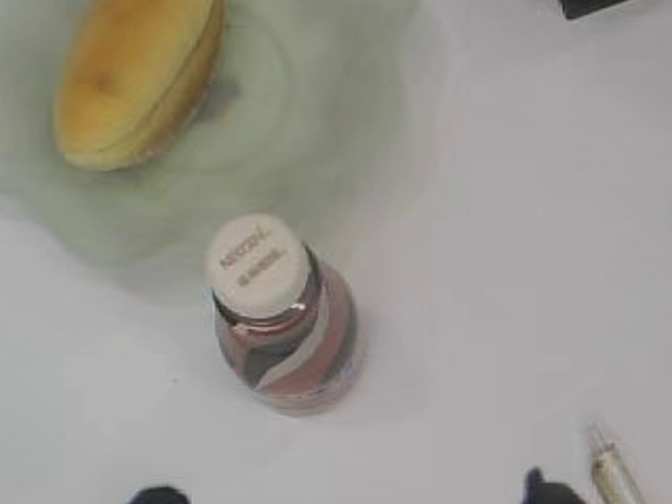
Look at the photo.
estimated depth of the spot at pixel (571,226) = 49.2 cm
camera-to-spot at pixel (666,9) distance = 52.0 cm
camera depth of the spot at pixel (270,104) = 51.9 cm
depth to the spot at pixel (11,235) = 51.0 cm
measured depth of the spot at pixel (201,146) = 51.4 cm
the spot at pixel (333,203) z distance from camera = 50.3 cm
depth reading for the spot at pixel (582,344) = 47.6 cm
